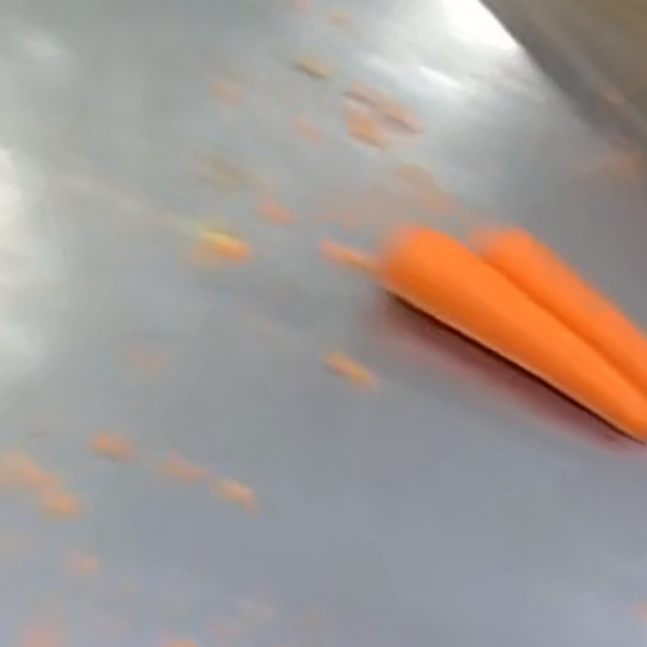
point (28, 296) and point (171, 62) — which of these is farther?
point (171, 62)

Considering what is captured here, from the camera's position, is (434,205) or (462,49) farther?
(462,49)

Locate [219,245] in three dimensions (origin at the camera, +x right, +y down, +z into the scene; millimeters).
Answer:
(-69, -52, 708)

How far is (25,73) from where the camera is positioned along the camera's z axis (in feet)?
2.534

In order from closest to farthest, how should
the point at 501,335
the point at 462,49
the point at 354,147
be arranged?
the point at 501,335
the point at 354,147
the point at 462,49

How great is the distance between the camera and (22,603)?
56.6cm

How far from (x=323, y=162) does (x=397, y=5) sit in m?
0.183

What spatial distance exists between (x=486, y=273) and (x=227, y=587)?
25.6 centimetres

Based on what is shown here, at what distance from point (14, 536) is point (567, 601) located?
310 millimetres

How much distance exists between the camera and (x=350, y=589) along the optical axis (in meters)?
0.598

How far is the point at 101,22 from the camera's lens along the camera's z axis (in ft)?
2.652

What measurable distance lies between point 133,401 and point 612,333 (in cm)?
29.6

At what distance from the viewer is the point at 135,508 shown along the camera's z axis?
1.980 ft

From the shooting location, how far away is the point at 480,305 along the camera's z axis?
2.276 ft

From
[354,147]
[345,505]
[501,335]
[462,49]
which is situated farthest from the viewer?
[462,49]

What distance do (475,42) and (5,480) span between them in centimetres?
50.7

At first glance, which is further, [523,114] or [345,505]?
[523,114]

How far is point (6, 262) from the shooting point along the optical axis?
68.9 cm

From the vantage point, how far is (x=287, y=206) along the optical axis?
73.5 cm

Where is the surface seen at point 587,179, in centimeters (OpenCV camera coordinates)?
(18.9, -10.4, 80.1)

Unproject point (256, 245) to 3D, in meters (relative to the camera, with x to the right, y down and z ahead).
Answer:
(-0.045, -0.052, 0.711)

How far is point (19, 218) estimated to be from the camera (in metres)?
0.707

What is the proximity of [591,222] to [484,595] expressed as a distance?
0.301 meters
